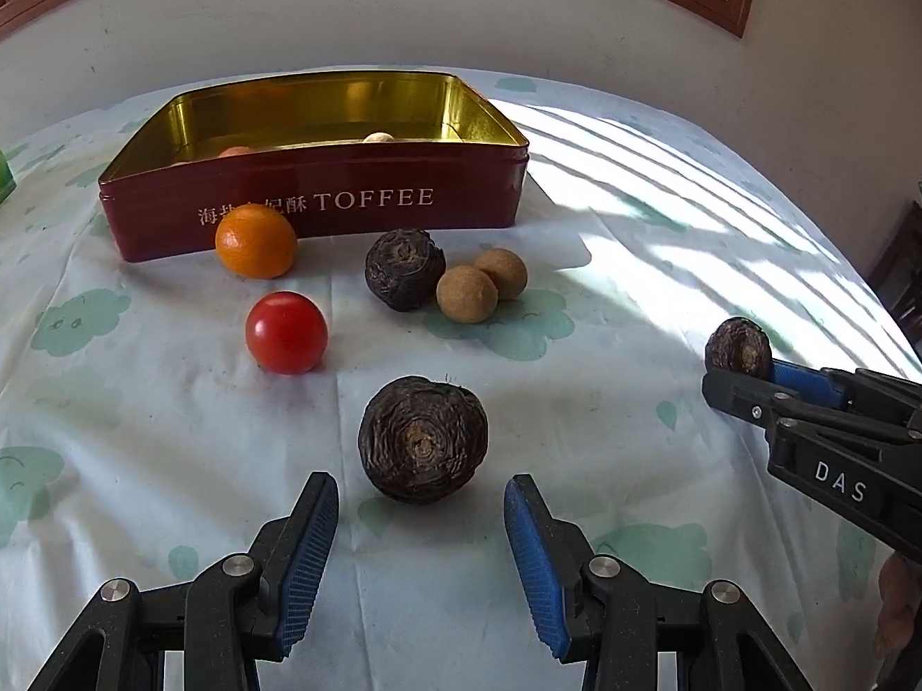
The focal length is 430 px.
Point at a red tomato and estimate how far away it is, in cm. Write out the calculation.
Location: (286, 329)
Edges: (286, 291), (286, 373)
Apparent size = 373 - 291 = 82 px
Physical size ≈ 2.9 cm
Depth = focal length · physical size / apparent size = 430 · 2.9 / 82 = 15.2 cm
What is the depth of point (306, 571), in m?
0.09
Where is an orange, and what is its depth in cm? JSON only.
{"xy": [255, 240], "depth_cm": 16.9}
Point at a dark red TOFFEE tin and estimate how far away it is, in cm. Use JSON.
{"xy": [449, 167], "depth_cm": 19.8}
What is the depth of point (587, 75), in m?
0.60
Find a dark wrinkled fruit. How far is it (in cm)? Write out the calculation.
Location: (422, 433)
Edges: (360, 426), (483, 458)
Apparent size = √((483 - 360)² + (458 - 426)²) = 127 px
Physical size ≈ 3.7 cm
Depth = focal length · physical size / apparent size = 430 · 3.7 / 127 = 12.5 cm
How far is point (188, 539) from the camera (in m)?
0.11
